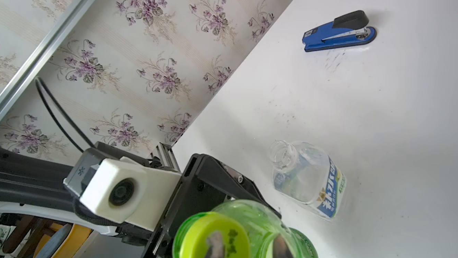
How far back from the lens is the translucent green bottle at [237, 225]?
4.2 inches

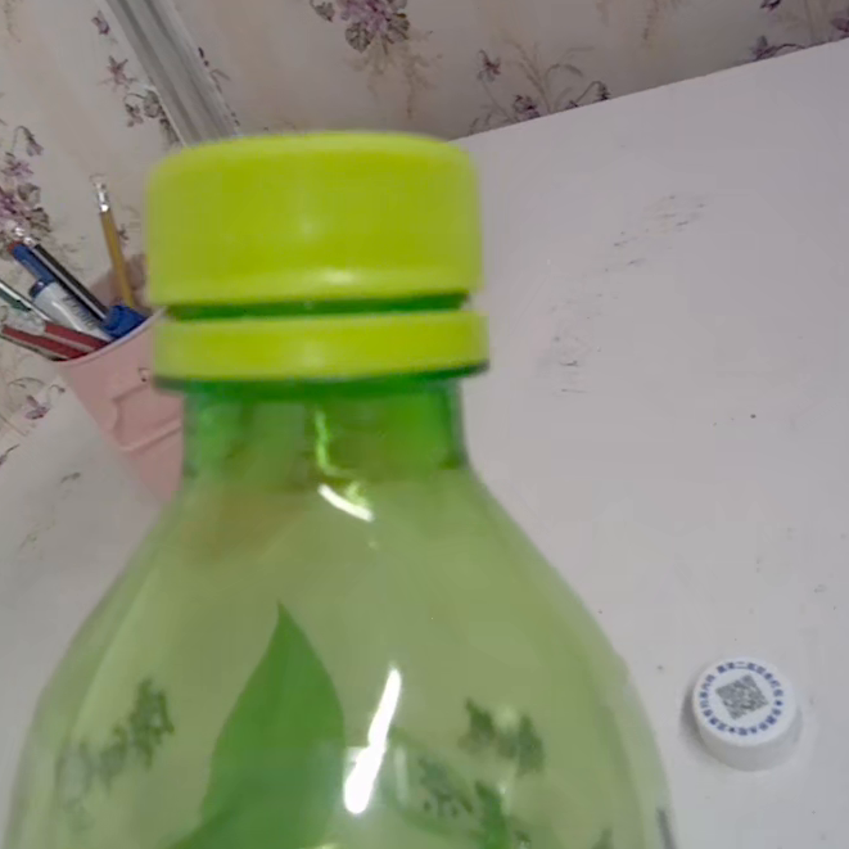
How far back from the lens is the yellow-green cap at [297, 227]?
2.7 inches

